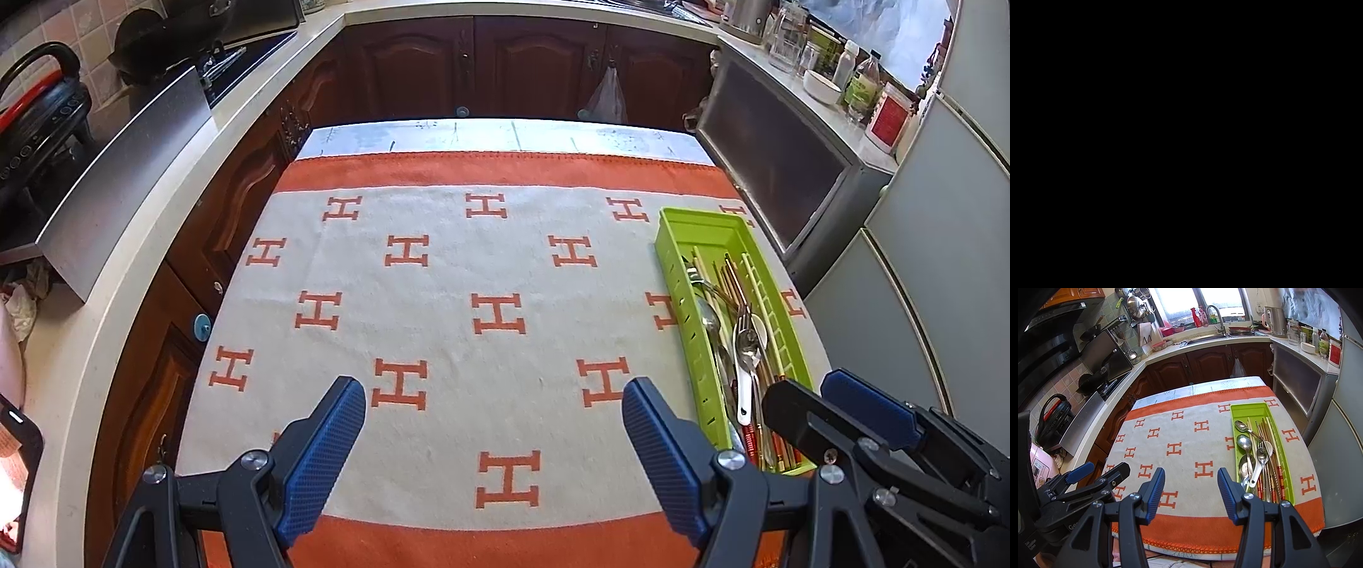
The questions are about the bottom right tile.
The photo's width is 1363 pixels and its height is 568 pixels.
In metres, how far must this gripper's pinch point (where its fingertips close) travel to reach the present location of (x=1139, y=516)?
0.073

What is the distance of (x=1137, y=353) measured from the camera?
100.9 cm

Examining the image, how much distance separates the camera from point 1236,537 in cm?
19.4

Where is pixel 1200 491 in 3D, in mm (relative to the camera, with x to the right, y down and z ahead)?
(22, 127, 287)

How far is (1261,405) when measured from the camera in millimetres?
350

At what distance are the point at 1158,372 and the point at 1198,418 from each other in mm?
828

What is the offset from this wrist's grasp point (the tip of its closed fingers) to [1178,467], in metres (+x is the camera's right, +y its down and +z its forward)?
(-0.034, 0.047, 0.216)

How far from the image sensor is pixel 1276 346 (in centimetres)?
67.9

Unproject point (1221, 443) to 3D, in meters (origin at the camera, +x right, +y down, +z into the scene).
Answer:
(0.084, 0.018, 0.355)

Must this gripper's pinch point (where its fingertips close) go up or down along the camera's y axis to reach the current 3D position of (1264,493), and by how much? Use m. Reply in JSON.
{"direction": "down", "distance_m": 0.084}

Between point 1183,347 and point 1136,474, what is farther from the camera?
point 1183,347

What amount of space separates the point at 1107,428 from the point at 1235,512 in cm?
66.8

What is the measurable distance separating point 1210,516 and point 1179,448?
8.26 inches

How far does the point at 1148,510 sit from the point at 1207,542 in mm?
225

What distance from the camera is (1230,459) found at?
0.316 metres

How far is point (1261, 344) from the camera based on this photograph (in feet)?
2.480

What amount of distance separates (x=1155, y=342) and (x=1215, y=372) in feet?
2.530

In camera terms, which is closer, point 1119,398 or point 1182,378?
point 1119,398

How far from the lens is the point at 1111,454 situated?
46.2 cm

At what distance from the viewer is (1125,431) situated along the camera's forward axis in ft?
1.722

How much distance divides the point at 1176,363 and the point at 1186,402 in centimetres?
65.6

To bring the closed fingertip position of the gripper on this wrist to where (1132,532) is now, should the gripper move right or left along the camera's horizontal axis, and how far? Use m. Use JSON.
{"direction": "left", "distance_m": 0.030}

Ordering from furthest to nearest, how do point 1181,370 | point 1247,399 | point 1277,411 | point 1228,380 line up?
1. point 1181,370
2. point 1228,380
3. point 1247,399
4. point 1277,411

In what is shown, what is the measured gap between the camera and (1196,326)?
3.582ft

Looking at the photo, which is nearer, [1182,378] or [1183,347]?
[1183,347]

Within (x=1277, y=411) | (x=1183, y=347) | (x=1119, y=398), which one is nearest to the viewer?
(x=1277, y=411)

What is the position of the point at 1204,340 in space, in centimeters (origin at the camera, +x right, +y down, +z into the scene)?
(11.8, -85.6, 94.7)
